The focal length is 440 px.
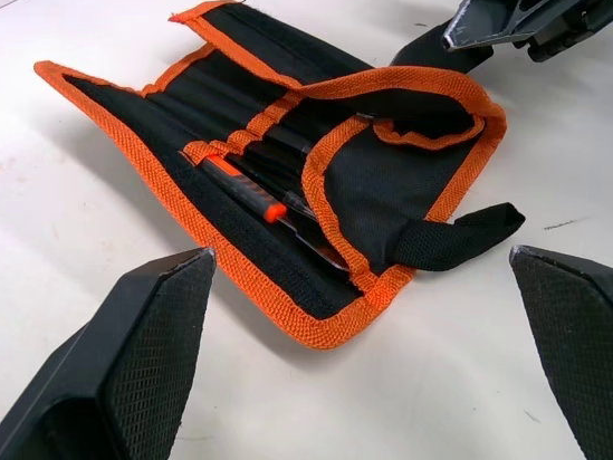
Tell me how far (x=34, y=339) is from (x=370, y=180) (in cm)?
13.8

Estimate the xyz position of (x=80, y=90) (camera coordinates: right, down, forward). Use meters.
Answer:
(-0.095, -0.059, 0.186)

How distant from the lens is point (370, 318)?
152mm

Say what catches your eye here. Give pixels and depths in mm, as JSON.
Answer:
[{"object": "black strap", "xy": [456, 236], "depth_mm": 167}]

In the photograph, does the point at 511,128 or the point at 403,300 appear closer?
the point at 403,300

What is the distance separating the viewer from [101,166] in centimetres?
19.3

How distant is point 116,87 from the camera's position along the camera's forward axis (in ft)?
0.666

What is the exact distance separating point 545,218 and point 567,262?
0.337ft

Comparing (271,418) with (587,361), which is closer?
(587,361)

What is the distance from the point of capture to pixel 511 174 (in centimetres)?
18.4

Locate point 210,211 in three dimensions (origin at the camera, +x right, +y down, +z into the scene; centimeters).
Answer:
(-3.7, -0.7, 16.9)

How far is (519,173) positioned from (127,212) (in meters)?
0.166

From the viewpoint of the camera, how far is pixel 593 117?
19.9 centimetres

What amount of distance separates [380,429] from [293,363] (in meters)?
0.034

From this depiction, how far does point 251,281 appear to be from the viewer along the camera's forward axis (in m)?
0.150

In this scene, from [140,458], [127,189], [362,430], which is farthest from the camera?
[127,189]

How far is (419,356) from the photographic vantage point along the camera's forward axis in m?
0.144

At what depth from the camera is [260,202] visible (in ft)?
0.565
